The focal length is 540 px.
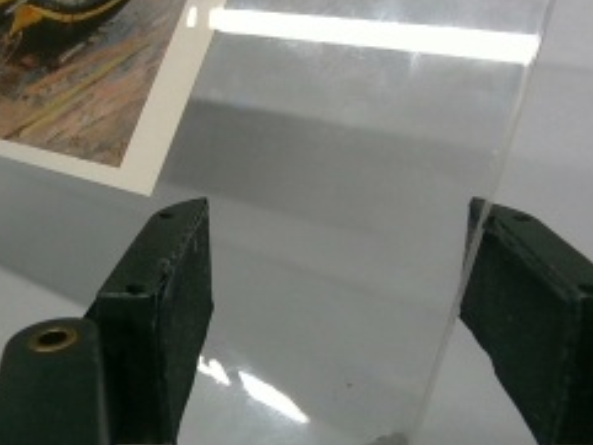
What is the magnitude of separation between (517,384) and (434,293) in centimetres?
9.0

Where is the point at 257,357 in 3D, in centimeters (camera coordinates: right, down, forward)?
(-1.3, 4.4, 17.7)

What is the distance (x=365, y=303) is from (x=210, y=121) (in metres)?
0.13

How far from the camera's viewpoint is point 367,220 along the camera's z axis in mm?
200

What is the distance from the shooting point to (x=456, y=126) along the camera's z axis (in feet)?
0.72

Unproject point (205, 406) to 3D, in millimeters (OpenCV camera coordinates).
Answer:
(-29, 58, 171)

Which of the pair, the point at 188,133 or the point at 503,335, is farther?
the point at 188,133

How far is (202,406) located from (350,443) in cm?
4.8

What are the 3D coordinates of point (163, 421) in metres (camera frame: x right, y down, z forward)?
(-0.018, 0.028, 0.075)

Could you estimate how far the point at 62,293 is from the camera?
0.21 metres

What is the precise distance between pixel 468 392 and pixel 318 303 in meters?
0.06

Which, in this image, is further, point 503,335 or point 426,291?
point 426,291

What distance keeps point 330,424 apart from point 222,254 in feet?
0.26

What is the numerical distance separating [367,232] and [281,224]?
0.03 meters

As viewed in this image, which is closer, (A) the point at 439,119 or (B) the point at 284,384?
(B) the point at 284,384

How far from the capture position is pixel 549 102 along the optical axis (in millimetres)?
215

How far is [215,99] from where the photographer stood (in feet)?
0.88

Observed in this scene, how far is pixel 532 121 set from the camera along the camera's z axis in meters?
0.21

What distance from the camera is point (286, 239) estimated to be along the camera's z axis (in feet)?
0.67

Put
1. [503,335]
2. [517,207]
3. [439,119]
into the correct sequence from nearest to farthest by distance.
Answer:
1. [503,335]
2. [517,207]
3. [439,119]

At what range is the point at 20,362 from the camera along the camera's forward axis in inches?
2.44

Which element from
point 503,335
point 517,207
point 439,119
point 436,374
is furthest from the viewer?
point 439,119

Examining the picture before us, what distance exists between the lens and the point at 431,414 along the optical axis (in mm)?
154
